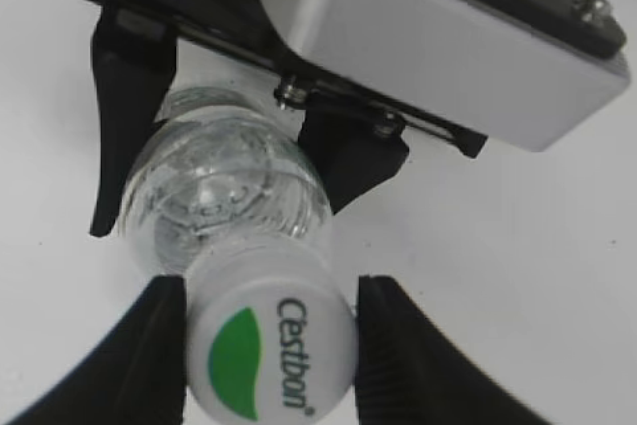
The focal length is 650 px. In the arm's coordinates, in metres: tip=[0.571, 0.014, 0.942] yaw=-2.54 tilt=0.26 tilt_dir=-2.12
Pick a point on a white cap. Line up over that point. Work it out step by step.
White cap: pixel (268, 350)
Where the gripper would land: (274, 327)
Offset right in the image ≈ -0.003 m
Offset up in the image ≈ 0.002 m
Image right, in the arm's axes = (cos(yaw), sin(yaw)) = (cos(-2.54), sin(-2.54)) = (-0.824, -0.566)
Image up, in the arm's axes = (-sin(yaw), cos(yaw)) = (0.566, -0.824)
Move = offset right × image right + offset up × image up = -0.003 × (-0.824, -0.566) + 0.002 × (0.566, -0.824) = (0.004, 0.000) m
Target = tip + move = (0.571, 0.014) + (0.004, 0.000) = (0.575, 0.014) m
Distance to move = √(0.004² + 0.000²) = 0.004 m
Lined up to begin with (within 0.02 m)? 0.004 < 0.02, so yes
